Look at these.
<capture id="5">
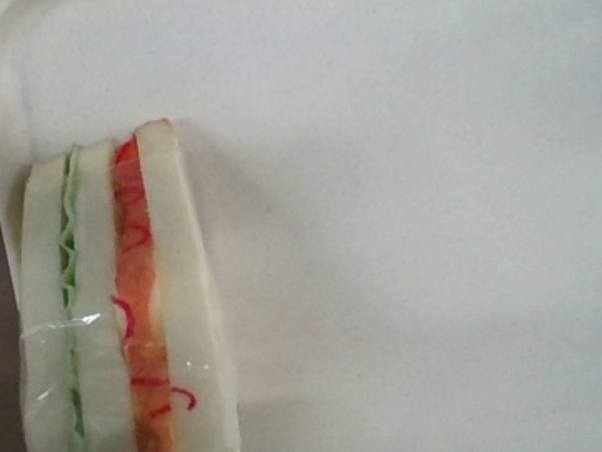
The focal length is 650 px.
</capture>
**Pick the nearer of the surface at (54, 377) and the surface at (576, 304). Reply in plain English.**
It's the surface at (54, 377).

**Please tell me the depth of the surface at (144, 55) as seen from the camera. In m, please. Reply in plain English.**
Roughly 0.194 meters from the viewpoint.

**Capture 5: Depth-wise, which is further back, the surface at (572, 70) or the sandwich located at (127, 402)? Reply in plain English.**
The surface at (572, 70) is deeper.

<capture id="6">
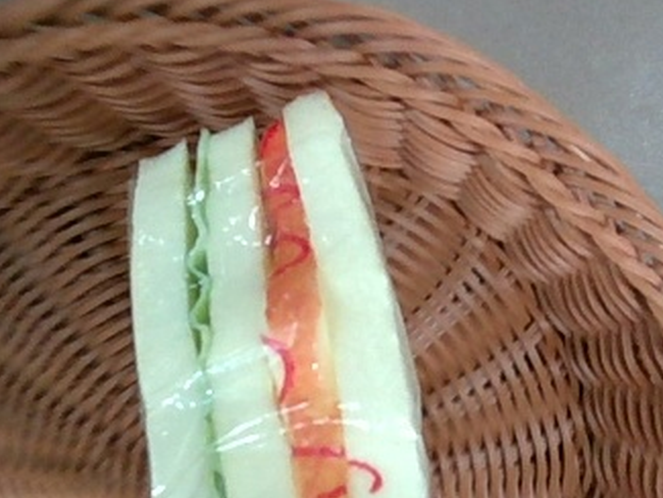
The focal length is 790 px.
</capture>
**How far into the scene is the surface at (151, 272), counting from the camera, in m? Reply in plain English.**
I'd say 0.144 meters.

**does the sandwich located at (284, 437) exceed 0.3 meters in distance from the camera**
no

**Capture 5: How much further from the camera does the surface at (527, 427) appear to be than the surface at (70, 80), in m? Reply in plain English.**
Approximately 0.040 meters.

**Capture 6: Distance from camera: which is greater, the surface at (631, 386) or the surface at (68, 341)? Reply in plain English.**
The surface at (68, 341), it's more distant.

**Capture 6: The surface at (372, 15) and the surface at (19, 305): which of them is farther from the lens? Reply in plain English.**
The farther one is the surface at (19, 305).

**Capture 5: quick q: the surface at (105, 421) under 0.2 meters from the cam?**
yes

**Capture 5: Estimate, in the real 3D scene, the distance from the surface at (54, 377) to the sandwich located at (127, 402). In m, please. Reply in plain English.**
Straight line: 0.020 meters.

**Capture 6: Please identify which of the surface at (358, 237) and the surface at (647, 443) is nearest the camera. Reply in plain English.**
The surface at (358, 237) is the nearer one.

